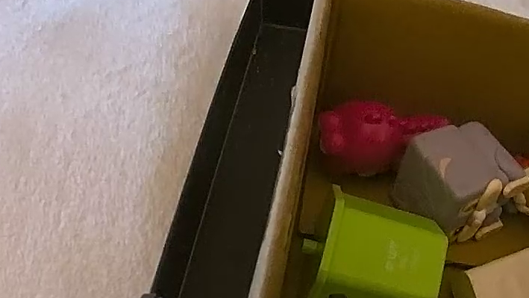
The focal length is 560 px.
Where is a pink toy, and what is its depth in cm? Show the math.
Location: (364, 137)
Endpoints: (384, 103), (384, 172)
Size in the image = 172 - 103 = 69 px
Real size ~ 3.1 cm
Distance from the camera = focal length * real size / size in the image = 560 * 3.1 / 69 = 25.2 cm
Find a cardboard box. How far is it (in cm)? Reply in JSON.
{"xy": [475, 35], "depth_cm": 21.7}
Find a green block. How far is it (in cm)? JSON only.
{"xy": [374, 260], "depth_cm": 18.9}
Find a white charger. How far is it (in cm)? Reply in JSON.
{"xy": [512, 292], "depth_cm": 20.6}
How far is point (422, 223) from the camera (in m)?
0.20
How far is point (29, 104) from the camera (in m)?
0.30
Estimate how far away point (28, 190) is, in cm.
26.7
